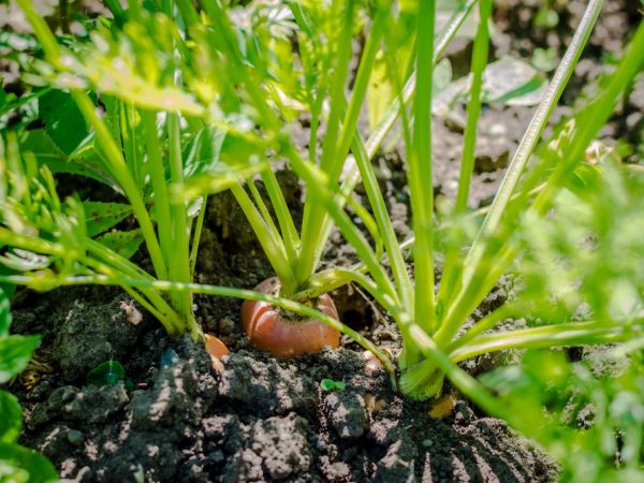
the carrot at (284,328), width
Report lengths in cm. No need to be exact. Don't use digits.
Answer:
Four centimetres
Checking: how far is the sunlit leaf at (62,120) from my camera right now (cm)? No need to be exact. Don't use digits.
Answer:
Forty-eight centimetres
